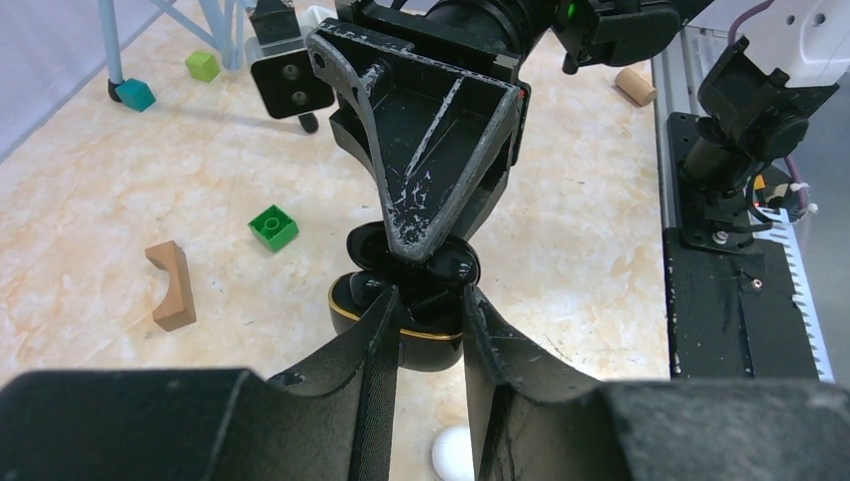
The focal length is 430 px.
The green brick: still ahead of the fingertips after they advance 0.27 m in the direction they face? Yes or no?
no
What lateral offset separates the green brick from the gripper's fingertips? Reply in plain English.
The left/right gap between the gripper fingers and the green brick measures 0.153 m left.
Would the gripper have to move left or right to meet the wooden arch block? Reply in plain English.
The wooden arch block lies to the gripper's left.
